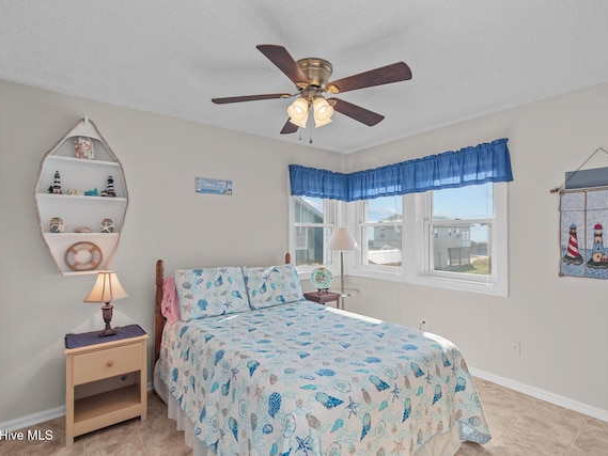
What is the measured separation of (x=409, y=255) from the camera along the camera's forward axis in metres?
3.82

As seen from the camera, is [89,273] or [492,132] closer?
[89,273]

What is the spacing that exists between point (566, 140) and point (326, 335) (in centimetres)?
242

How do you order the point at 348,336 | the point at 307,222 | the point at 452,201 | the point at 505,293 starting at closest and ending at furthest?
the point at 348,336 → the point at 505,293 → the point at 452,201 → the point at 307,222

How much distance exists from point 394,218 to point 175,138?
264 cm

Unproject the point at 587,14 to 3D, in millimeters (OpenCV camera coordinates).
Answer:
(1419, -1072, 1716)

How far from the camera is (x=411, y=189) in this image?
3.69m

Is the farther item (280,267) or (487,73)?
(280,267)

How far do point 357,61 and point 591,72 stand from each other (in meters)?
1.64

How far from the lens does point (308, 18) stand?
172 cm

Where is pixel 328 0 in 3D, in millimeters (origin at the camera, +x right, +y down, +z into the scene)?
(115, -1083, 1600)

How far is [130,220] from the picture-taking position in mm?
2863

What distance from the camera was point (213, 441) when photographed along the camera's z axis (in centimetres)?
185

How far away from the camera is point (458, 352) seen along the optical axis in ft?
7.11

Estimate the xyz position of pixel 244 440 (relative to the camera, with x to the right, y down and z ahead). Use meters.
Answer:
(-0.30, 1.04, 1.64)

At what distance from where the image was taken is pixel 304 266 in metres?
4.23

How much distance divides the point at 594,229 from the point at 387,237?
6.66 feet

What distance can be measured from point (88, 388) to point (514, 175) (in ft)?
13.0

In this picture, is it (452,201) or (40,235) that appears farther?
(452,201)

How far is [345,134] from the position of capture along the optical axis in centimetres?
372

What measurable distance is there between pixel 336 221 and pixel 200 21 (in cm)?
315

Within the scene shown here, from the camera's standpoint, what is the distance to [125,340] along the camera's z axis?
2398 mm

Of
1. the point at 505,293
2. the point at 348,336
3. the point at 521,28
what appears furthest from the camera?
the point at 505,293
